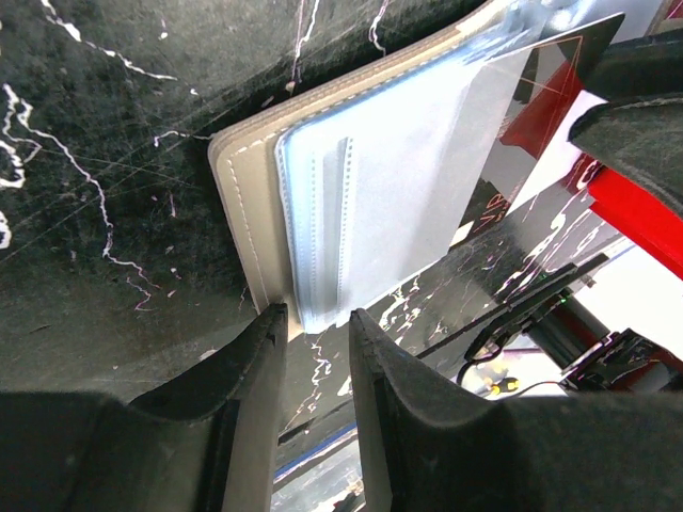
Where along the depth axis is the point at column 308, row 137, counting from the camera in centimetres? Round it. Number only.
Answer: 9
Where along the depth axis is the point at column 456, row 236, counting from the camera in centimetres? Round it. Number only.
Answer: 18
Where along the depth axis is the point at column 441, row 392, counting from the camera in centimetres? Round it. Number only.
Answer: 8
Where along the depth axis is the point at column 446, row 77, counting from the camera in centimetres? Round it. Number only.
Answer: 10
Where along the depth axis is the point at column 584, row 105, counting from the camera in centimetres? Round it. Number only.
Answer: 15
